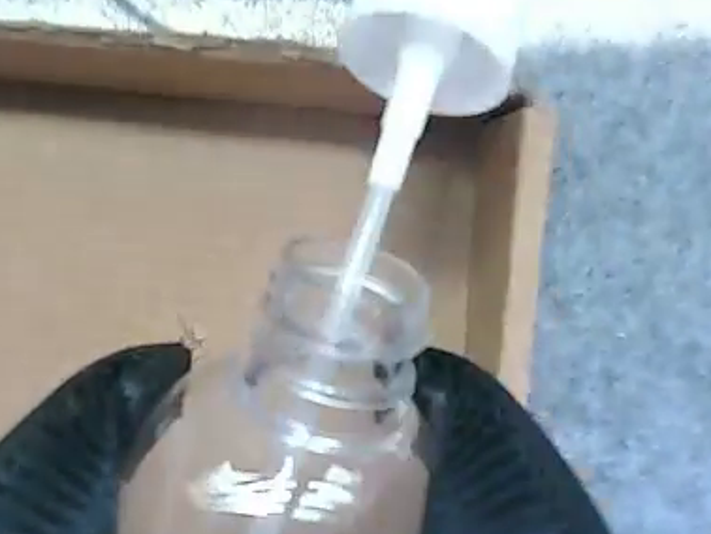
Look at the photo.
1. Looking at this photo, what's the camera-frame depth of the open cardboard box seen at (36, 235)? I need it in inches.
7.8 inches
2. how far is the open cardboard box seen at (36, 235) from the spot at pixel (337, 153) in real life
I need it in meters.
0.074 meters
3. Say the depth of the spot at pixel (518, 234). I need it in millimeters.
154 millimeters
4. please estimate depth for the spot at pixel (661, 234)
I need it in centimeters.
19.1 centimeters
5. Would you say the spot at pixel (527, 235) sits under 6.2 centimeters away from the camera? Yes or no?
no
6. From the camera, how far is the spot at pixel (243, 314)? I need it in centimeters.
19.7 centimeters
